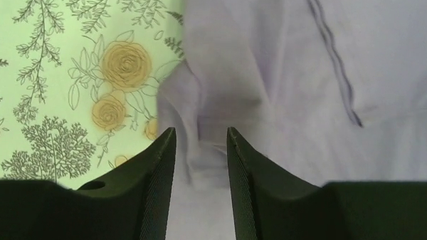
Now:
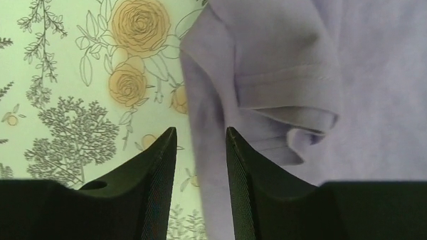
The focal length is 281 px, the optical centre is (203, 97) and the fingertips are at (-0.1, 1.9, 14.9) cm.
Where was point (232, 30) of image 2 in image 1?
[200, 81]
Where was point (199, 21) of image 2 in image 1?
[176, 70]
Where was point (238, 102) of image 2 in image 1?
[199, 138]
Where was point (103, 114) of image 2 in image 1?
[83, 135]
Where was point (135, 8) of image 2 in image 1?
[124, 51]
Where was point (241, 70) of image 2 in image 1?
[204, 113]
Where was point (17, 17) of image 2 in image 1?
[17, 43]
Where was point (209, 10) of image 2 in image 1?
[184, 62]
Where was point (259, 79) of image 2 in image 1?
[216, 121]
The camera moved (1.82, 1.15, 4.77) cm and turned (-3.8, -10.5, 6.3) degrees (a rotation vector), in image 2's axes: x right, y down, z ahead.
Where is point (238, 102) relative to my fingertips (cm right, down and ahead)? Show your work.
Same point in image 1: (199, 138)
Lens distortion: small
Without the rotation = (199, 138) rotated by (3.8, 10.5, -6.3) degrees = (254, 117)
Shift in x = 254 - 238 = 16 px
Pixels from centre = 254 - 203 = 51 px
Depth = (focal length * move right - pixels from centre * move ahead) / shift = (281 * 1.82 - 51 * 4.77) / 16 = (511.42 - 243.27) / 16 = 268.15 / 16 = 16.8 cm
Right of the camera = (x - centre x) * depth / focal length = (238 - 203) * 16.8 / 281 = 2.1 cm
Down from the camera = (y - centre y) * depth / focal length = (102 - 97) * 16.8 / 281 = 0.3 cm
From the fingertips = (right, down, depth) - fingertips = (2.1, 0.3, 16.8) - (-0.1, 1.9, 14.9) = (2.2, -1.6, 1.9) cm
Is that point where the fingertips would close? no
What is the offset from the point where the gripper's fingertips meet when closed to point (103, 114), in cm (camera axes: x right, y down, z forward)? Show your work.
Same point in image 1: (83, 135)
Lens distortion: small
Without the rotation = (83, 135) rotated by (3.8, 10.5, -6.3) degrees = (144, 124)
Shift in x = 144 - 103 = 41 px
Pixels from centre = 144 - 203 = -59 px
Depth = (focal length * move right - pixels from centre * move ahead) / shift = (281 * 1.82 - (-59) * 4.77) / 41 = (511.42 - (-281.43)) / 41 = 792.85 / 41 = 19.3 cm
Right of the camera = (x - centre x) * depth / focal length = (103 - 203) * 19.3 / 281 = -6.9 cm
Down from the camera = (y - centre y) * depth / focal length = (114 - 97) * 19.3 / 281 = 1.2 cm
From the fingertips = (right, down, depth) - fingertips = (-6.9, 1.2, 19.3) - (-0.1, 1.9, 14.9) = (-6.8, -0.7, 4.4) cm
Is that point where the fingertips would close? no
